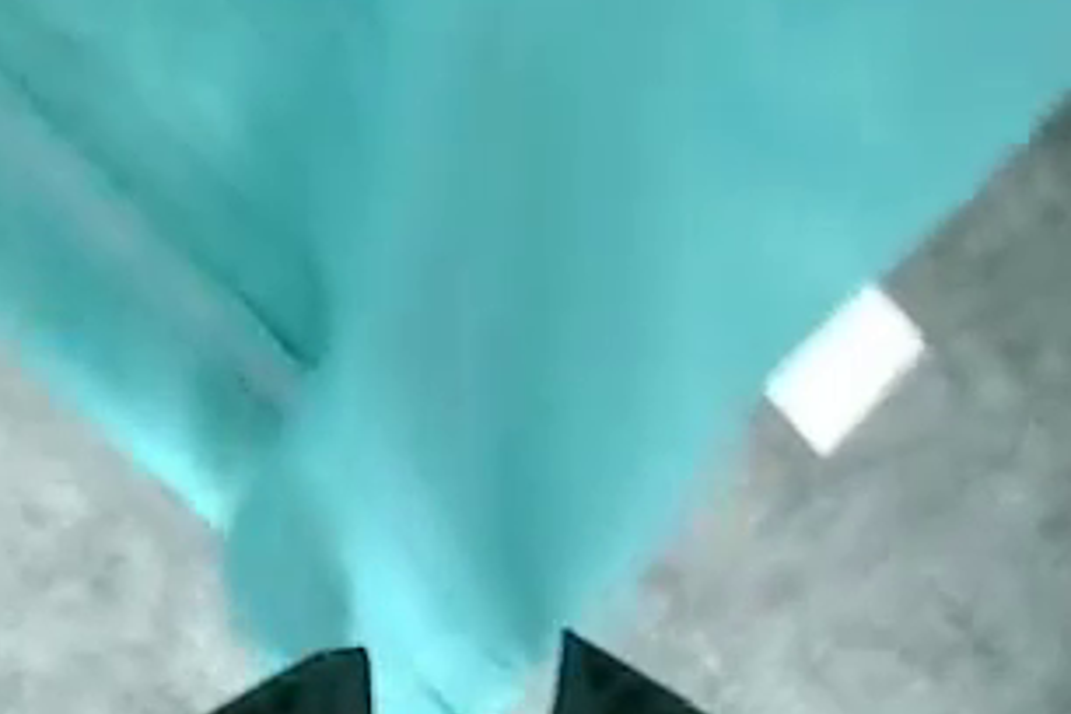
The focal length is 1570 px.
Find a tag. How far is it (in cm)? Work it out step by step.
Position in the image: (852, 365)
Edges: (792, 423), (903, 312)
Size in the image = √((903 − 792)² + (423 − 312)²) = 157 px
Physical size ≈ 1.6 cm
Depth = focal length × physical size / size in the image = 1570 × 1.6 / 157 = 16.0 cm
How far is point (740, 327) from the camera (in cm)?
14.7
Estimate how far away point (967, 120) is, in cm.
14.2
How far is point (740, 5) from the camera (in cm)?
13.0
